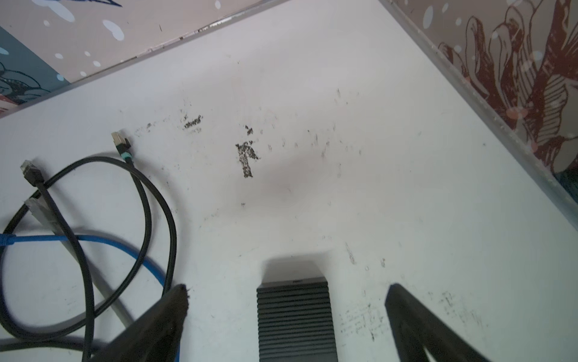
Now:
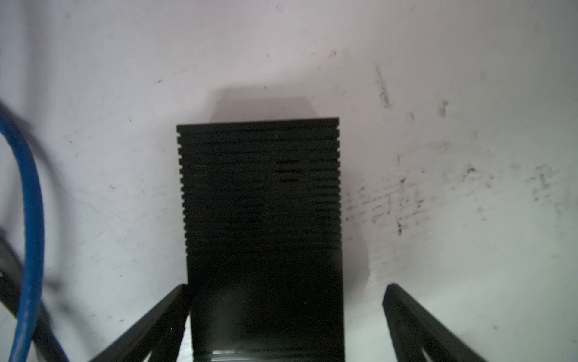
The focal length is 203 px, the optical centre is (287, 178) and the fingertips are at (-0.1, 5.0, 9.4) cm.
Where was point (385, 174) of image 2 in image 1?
[358, 301]
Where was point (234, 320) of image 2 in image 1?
out of view
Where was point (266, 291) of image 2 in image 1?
out of view
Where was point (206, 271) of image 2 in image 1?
out of view
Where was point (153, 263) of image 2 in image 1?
out of view
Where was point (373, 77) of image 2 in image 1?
[345, 247]
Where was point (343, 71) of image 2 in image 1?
[329, 246]
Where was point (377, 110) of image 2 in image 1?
[349, 265]
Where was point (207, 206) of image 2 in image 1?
[270, 329]
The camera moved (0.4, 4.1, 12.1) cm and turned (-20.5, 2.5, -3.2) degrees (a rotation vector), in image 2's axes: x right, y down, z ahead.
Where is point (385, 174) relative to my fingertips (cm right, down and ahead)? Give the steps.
Match in image 1: (358, 301)
Lens distortion: small
Without the rotation = (358, 301) rotated by (20.5, -2.5, 3.2) degrees = (335, 218)
Disparity in x = 335 - 385 = -50 px
Pixels from centre = 335 - 287 = 48 px
Depth = (focal length * move right - pixels from centre * move ahead) / disparity = (203 * 0.4 - 48 * 12.1) / (-50) = (81.2 - 580.8) / (-50) = -499.6 / (-50) = 10.0 cm
Right of the camera = (x - centre x) * depth / focal length = (385 - 287) * 10.0 / 203 = 4.8 cm
Down from the camera = (y - centre y) * depth / focal length = (174 - 178) * 10.0 / 203 = -0.2 cm
Offset = (right, down, depth) - fingertips = (4.8, -0.2, 10.0) - (-0.1, 5.0, 9.4) = (4.9, -5.2, 0.6) cm
Is that point where the fingertips would close? no
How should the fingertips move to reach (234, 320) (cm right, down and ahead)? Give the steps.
Match in image 1: out of view, so can't triangulate
Depth ~ 8.6 cm
Right of the camera ~ -2.3 cm
Down from the camera ~ 5.7 cm
Offset = (right, down, depth) - fingertips = (-2.3, 5.7, 8.6) - (-0.1, 5.0, 9.4) = (-2.2, 0.7, -0.8) cm
Is that point where the fingertips would close? maybe
